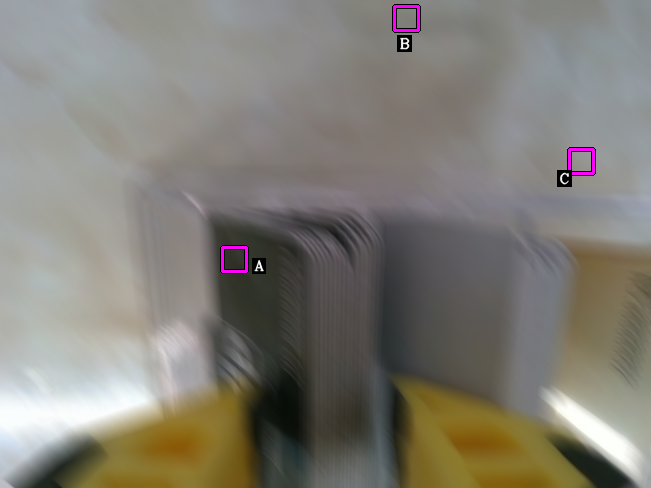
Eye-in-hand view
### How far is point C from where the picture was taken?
Approx. 0.155 m

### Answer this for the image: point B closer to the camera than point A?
No

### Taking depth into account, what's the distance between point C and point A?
Approx. 0.141 m

